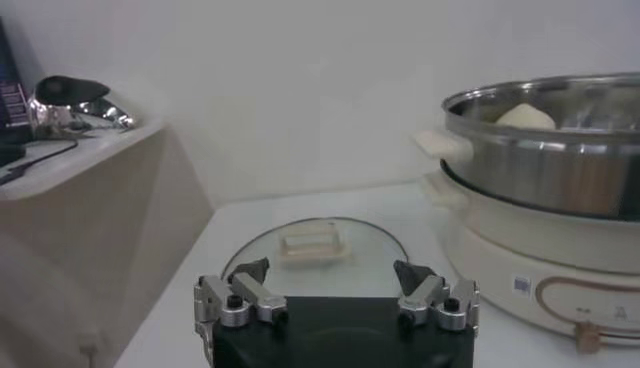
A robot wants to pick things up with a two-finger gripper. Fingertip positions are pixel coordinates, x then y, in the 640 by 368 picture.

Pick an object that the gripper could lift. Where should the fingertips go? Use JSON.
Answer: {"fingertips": [[335, 266], [340, 231]]}

